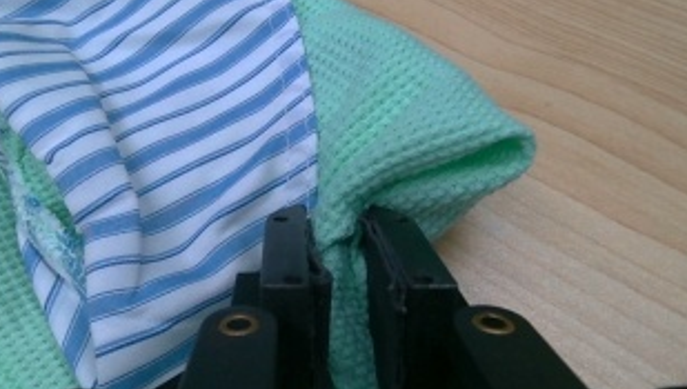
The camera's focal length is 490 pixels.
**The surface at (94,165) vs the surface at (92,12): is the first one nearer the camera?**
yes

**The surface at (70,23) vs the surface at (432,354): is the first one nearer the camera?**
no

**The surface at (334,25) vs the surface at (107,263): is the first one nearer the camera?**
no

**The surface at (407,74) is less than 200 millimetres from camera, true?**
yes

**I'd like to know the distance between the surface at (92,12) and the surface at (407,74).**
83 millimetres

